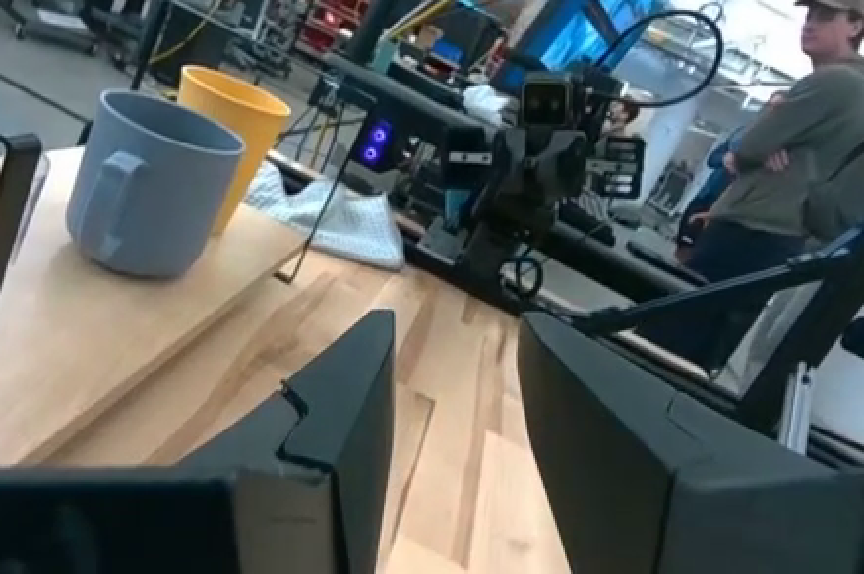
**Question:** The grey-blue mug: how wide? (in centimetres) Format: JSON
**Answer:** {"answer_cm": 7.7}

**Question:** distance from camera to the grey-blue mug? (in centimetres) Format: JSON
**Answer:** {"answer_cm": 33.5}

